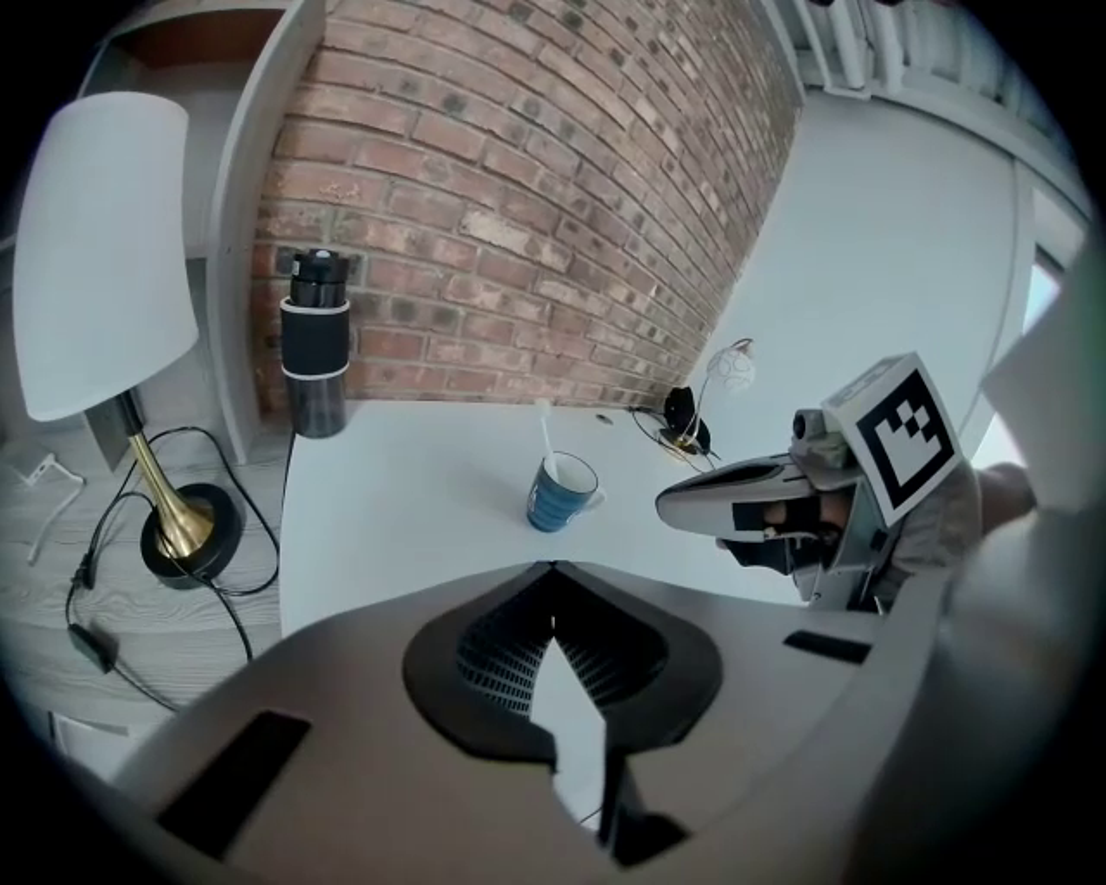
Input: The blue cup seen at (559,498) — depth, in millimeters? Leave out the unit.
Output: 303
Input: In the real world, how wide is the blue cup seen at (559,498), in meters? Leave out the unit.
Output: 0.099
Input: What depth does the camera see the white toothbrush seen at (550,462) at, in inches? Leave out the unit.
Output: 12.7
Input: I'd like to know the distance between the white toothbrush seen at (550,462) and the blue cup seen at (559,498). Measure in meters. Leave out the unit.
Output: 0.047
